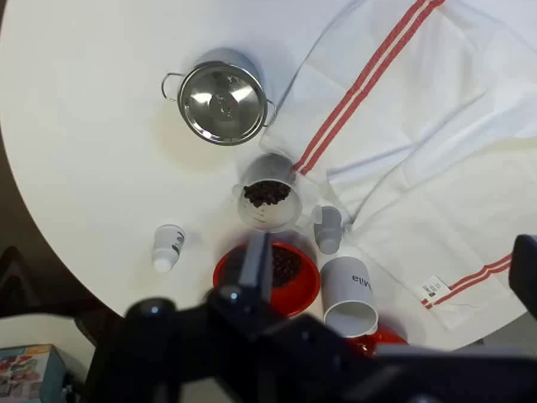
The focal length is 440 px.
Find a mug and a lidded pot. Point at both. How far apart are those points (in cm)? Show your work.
Mug: pixel (346, 282), depth ≈ 67.9 cm
Lidded pot: pixel (222, 106), depth ≈ 50.5 cm
Offset across the image ≈ 28.3 cm
Depth offset = 67.9 − 50.5 = 17.4 cm
Total distance = √(offset across the image² + depth offset²) = √(28.3² + 17.4²) = 33.2 cm
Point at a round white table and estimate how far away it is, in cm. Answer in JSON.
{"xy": [84, 102], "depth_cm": 56.9}
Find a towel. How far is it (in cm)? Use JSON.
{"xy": [456, 204], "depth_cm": 67.3}
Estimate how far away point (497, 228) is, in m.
0.702
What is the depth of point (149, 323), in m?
0.101
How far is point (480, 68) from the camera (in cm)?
55.6
